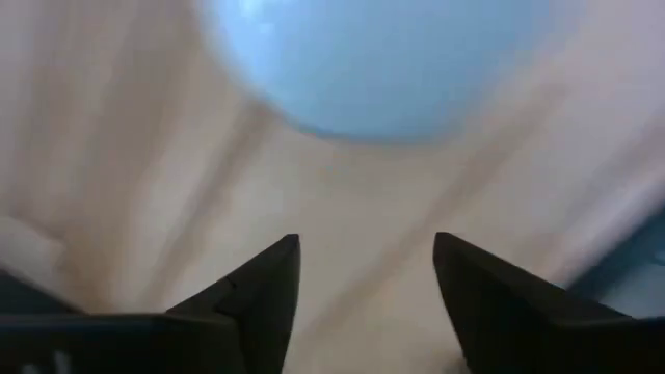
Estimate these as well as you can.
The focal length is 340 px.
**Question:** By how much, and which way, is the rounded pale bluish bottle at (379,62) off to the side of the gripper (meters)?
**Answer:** Right: 0.006 m

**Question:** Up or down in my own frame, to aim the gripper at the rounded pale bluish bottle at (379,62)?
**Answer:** Up

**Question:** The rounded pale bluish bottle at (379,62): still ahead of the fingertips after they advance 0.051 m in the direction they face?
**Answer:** No

